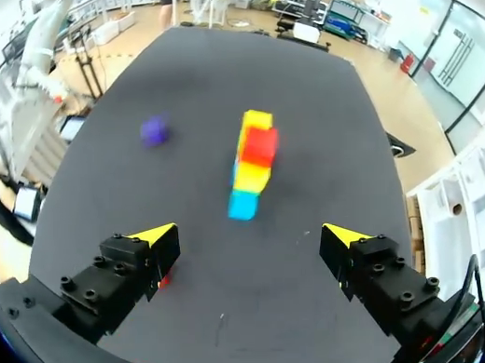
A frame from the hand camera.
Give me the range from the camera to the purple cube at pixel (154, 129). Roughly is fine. approx. 27 centimetres
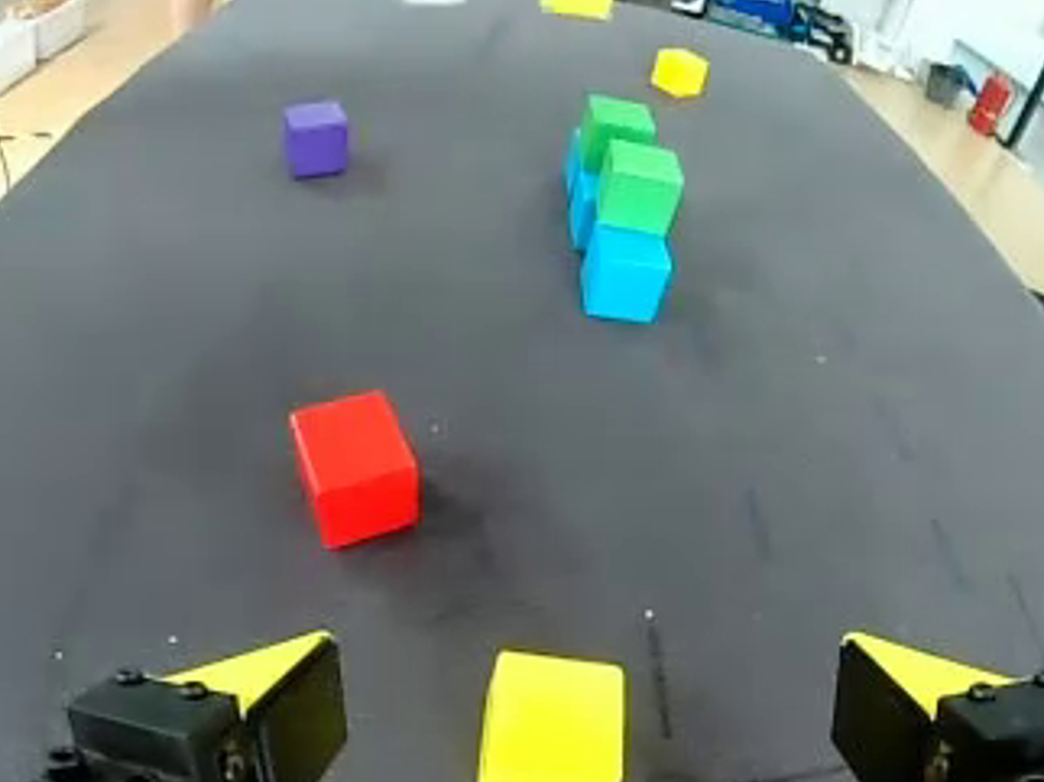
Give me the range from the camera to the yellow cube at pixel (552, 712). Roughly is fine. approx. 14 centimetres
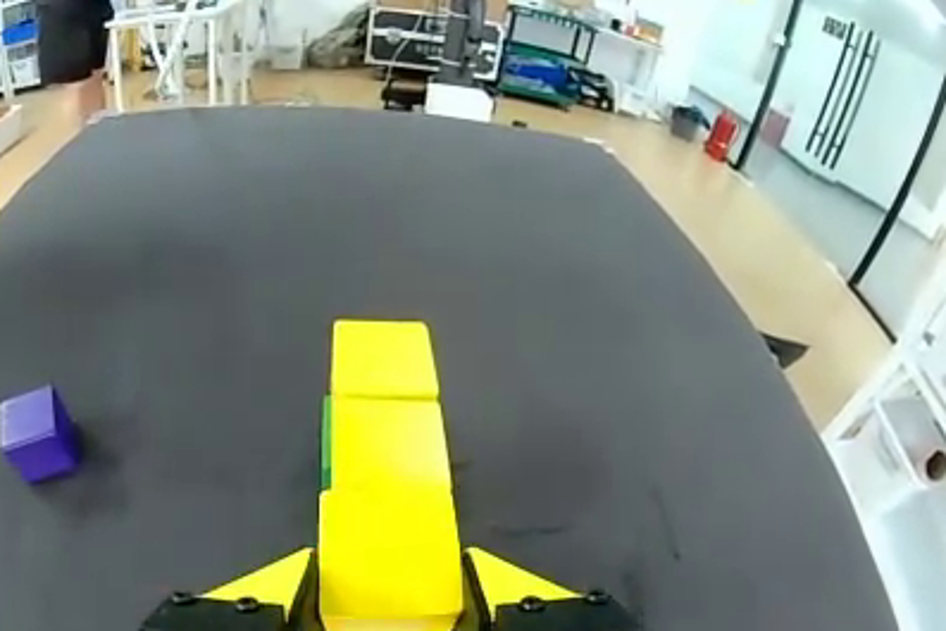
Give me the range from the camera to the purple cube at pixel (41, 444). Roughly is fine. approx. 18 centimetres
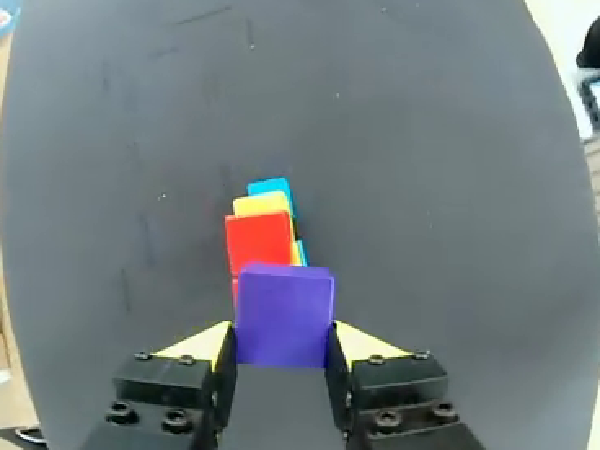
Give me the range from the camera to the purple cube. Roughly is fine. approx. 11 centimetres
